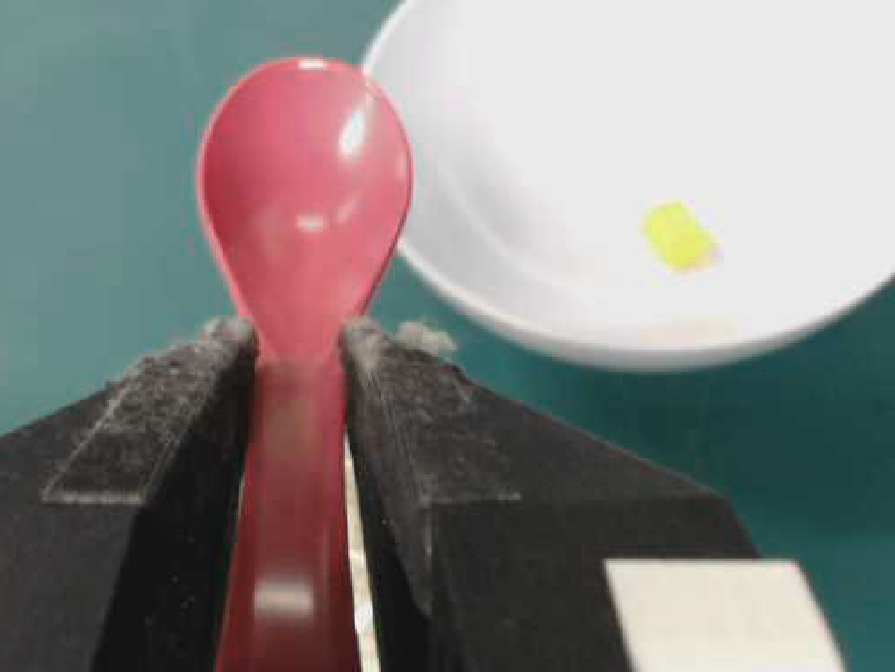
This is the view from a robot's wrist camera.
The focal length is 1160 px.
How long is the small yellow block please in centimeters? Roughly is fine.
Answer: 2
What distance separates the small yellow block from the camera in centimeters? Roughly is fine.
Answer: 33
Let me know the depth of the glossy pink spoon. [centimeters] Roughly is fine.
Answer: 20
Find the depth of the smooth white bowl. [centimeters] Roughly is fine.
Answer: 36
